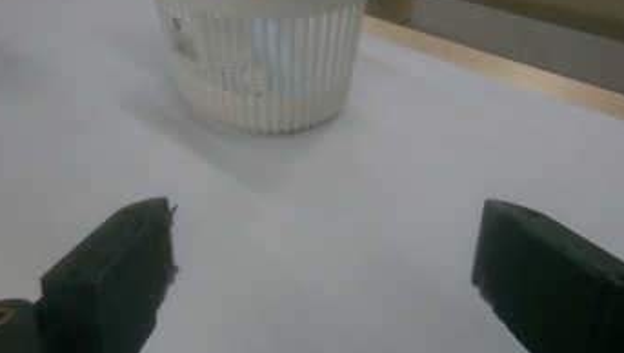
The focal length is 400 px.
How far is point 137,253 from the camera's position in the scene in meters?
0.073

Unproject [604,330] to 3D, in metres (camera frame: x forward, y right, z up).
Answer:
(0.067, 0.048, -0.025)

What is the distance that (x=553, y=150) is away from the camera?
29.6 centimetres

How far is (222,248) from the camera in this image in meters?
0.211

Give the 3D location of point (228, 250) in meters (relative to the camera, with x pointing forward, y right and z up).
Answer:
(0.210, -0.045, -0.040)

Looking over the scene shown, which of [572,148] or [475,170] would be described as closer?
[475,170]

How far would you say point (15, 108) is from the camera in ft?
0.967

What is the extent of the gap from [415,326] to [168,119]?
224mm

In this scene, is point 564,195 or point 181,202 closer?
point 181,202

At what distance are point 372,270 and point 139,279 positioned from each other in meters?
0.150

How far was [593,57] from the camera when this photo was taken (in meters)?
2.119

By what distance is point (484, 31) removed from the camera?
226.1cm

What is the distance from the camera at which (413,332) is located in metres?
0.183

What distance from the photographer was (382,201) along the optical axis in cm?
24.6

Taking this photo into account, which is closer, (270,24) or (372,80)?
(270,24)

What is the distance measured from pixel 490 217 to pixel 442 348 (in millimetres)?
109

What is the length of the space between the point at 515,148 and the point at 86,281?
0.985 feet

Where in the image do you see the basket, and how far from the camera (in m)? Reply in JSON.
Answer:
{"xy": [261, 51], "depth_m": 0.243}
